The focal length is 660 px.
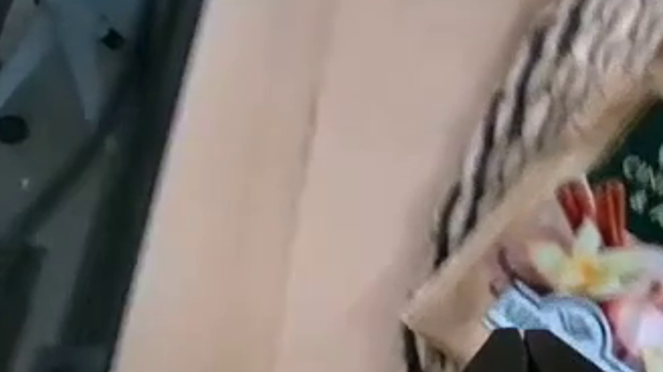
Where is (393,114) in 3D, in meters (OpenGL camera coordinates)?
(0.018, 0.020, -0.186)

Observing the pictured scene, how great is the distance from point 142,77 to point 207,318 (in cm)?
9.6

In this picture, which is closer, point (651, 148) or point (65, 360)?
point (651, 148)

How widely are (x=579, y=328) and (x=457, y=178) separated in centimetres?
5.5

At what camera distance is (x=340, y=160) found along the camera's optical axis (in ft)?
0.615

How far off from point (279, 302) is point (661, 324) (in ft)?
0.316

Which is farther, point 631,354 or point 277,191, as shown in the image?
point 277,191

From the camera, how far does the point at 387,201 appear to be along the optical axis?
0.174 metres

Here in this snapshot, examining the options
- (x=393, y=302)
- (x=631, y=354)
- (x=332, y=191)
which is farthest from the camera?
(x=332, y=191)

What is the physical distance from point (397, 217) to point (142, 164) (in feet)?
0.301

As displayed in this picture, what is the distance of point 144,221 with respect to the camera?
0.693 feet

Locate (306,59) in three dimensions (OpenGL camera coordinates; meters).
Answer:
(-0.007, 0.039, -0.212)

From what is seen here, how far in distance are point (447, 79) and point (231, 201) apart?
7.1cm

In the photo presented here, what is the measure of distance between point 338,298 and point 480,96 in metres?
0.065

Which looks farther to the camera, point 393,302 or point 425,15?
point 425,15

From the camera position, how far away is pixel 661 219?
0.126 metres

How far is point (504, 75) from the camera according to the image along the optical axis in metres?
0.173

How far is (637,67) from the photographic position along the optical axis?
15.0 cm

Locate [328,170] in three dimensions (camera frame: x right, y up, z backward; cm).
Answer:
(0.0, 0.4, -18.8)

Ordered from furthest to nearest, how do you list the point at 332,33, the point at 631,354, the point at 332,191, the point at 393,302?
the point at 332,33 > the point at 332,191 > the point at 393,302 > the point at 631,354

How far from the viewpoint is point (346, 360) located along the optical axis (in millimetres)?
158

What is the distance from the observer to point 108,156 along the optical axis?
222 millimetres

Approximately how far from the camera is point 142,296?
198 mm
